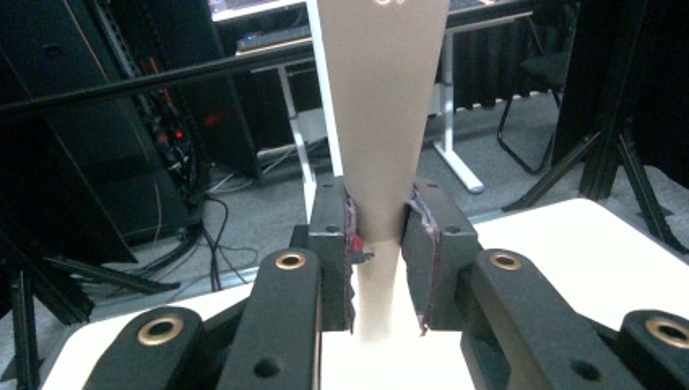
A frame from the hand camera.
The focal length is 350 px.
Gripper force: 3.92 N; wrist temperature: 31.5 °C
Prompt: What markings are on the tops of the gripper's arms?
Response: Round brass-coloured rings

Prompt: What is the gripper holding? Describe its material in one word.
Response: Cardboard

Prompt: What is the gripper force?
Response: 3.92 N

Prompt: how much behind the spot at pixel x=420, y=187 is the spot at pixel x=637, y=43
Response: About 101.9 cm.

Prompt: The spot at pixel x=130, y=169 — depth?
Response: About 137.0 cm.

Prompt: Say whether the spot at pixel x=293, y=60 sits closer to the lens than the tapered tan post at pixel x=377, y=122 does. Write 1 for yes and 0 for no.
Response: 0

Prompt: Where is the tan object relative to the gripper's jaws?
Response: The tan object is between the gripper's two jaws.

